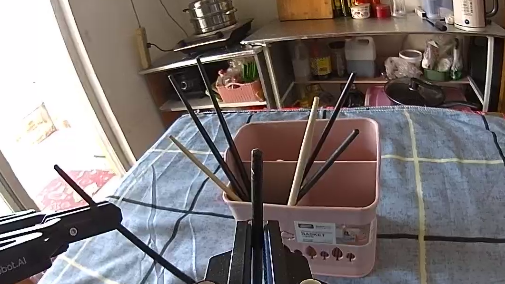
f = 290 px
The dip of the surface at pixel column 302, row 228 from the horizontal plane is 87°.
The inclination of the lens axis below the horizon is 31°.
